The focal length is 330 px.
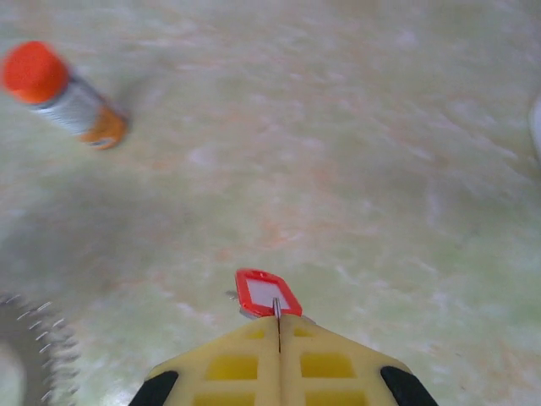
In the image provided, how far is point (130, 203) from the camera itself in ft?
1.115

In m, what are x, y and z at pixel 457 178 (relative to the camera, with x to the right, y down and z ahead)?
(0.163, -0.022, 0.288)

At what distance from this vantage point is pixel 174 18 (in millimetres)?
405

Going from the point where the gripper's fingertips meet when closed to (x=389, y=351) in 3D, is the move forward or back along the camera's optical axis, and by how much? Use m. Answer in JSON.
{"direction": "forward", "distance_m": 0.166}

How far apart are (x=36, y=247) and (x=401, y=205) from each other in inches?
14.59

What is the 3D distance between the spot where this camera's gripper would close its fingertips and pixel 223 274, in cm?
21.5

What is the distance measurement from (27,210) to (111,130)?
133 millimetres

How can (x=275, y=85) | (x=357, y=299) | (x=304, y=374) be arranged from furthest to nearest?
1. (x=275, y=85)
2. (x=357, y=299)
3. (x=304, y=374)

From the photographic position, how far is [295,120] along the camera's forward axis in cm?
33.3

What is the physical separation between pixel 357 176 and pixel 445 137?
88 millimetres

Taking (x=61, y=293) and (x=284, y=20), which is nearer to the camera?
(x=61, y=293)

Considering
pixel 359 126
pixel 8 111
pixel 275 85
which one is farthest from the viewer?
pixel 8 111

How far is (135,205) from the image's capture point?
1.109 ft

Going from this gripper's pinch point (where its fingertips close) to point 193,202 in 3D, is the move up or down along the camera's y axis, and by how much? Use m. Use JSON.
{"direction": "up", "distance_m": 0.037}

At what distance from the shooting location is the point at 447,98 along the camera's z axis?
0.310 metres

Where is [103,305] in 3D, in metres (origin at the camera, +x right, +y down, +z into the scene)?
(-0.162, 0.098, 0.313)

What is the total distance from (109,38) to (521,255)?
0.504 m

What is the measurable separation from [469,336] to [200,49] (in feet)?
1.283

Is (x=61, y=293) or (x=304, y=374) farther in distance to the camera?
(x=61, y=293)

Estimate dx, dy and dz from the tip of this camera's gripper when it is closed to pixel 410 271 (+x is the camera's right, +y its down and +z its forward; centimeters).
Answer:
(11.3, 2.0, 18.0)

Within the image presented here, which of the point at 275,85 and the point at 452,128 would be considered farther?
the point at 275,85

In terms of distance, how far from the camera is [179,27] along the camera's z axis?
1.310ft

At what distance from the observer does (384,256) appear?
11.03 inches

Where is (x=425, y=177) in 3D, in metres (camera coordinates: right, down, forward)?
(0.136, -0.024, 0.293)

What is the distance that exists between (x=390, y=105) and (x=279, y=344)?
299 mm

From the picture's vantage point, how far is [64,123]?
0.309 meters

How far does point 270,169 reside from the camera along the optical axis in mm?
322
